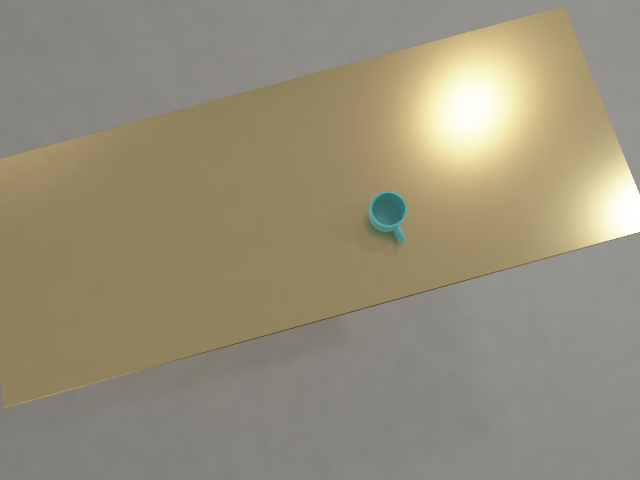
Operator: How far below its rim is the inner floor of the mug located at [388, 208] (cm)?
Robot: 5.1 centimetres
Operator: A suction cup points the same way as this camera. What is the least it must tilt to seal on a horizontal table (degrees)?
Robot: 10°
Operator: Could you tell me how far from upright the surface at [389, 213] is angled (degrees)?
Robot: 90°
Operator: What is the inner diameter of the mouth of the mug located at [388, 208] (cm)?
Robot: 6.3 centimetres
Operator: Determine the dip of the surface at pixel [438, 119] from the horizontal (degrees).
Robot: 0°
